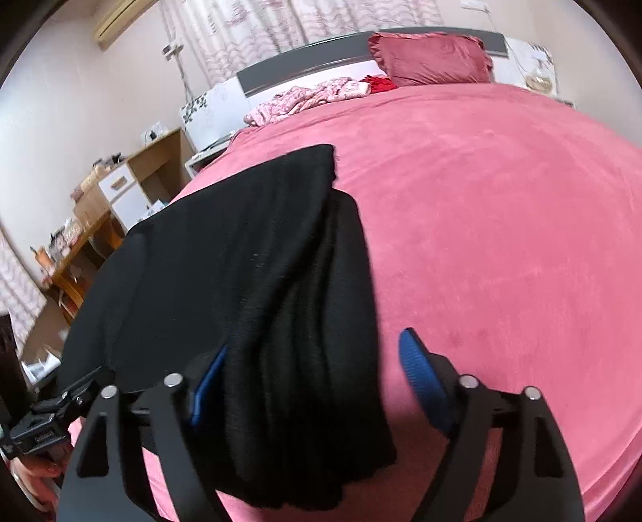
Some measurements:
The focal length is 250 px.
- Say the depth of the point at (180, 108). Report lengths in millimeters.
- 1415 millimeters
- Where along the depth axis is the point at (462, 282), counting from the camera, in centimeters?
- 13.7 centimeters
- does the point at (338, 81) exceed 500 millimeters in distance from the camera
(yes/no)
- yes
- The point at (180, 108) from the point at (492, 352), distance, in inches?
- 87.0 inches
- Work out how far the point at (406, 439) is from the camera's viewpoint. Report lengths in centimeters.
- 8.9 centimeters
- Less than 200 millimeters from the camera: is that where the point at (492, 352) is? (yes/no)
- yes
